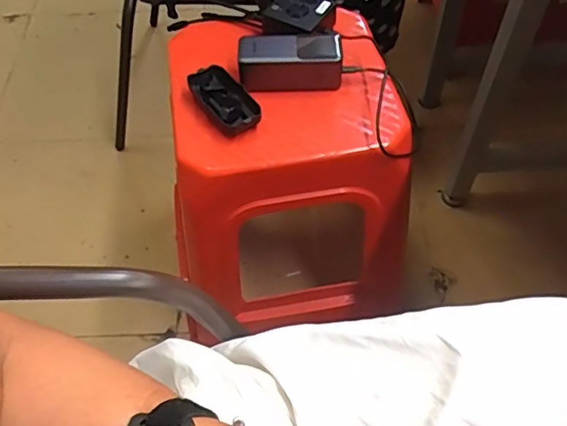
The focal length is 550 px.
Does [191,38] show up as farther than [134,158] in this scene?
No

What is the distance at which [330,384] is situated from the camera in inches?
15.52

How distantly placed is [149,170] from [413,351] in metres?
1.04

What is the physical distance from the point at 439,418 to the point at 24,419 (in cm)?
24.1

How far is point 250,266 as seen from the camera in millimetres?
1170

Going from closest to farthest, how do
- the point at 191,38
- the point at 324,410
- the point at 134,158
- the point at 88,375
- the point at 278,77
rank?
the point at 88,375 < the point at 324,410 < the point at 278,77 < the point at 191,38 < the point at 134,158

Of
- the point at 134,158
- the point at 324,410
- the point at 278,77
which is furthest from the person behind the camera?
the point at 134,158

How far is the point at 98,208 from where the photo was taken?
4.339ft

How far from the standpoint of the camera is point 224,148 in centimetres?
67.5

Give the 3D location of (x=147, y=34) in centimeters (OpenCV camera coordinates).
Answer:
(-44.1, -57.8, 178.4)

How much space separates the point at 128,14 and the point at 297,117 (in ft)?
1.98

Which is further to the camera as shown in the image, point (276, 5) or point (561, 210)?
point (561, 210)

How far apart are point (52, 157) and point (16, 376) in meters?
1.22

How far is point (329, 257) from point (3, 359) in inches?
36.49

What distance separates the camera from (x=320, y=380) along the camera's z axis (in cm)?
40.0

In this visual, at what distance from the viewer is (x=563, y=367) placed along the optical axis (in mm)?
338

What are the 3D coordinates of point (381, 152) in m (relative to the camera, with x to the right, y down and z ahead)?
(0.119, -0.074, 0.674)

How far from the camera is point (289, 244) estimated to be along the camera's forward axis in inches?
46.15

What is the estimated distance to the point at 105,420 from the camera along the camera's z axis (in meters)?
0.29

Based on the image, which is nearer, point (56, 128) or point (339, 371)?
point (339, 371)

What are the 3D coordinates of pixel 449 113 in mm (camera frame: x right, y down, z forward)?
(432, -257, 1431)

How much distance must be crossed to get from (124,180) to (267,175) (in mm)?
753

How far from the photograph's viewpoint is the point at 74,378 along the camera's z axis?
305 mm
